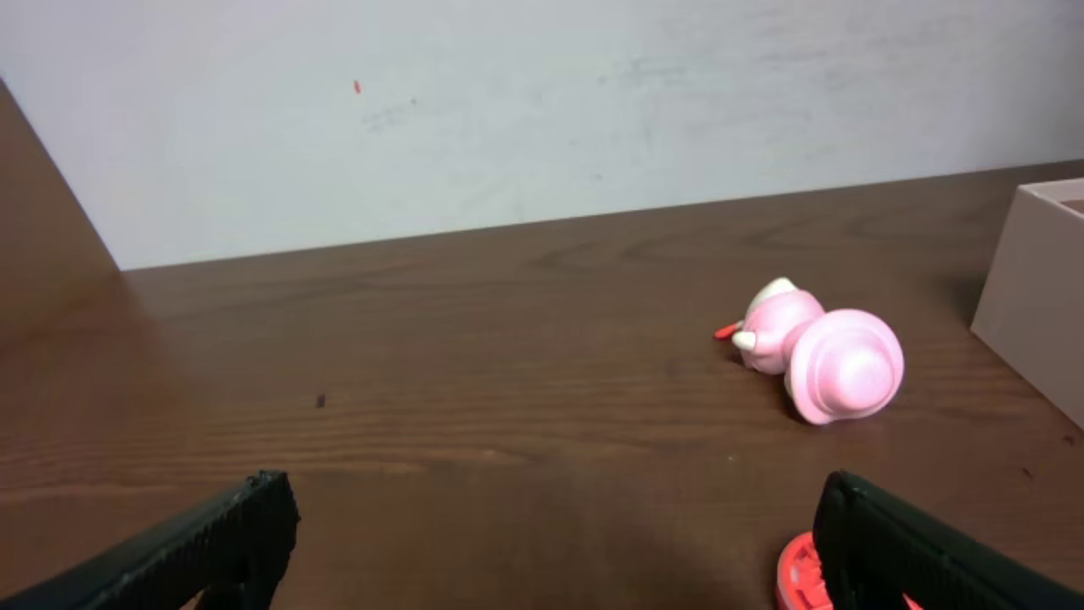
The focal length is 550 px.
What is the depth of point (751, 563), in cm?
25.4
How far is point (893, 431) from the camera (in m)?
0.31
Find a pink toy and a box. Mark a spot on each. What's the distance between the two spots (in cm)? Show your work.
Pink toy: pixel (837, 354), depth ~ 29.3 cm
Box: pixel (1028, 316), depth ~ 32.6 cm
Difference across the image ~ 13.4 cm
Depth difference = 32.6 - 29.3 = 3.3 cm
Total distance = sqrt(difference across the image**2 + depth difference**2) = sqrt(13.4**2 + 3.3**2) = 13.8 cm
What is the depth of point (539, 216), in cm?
61.7
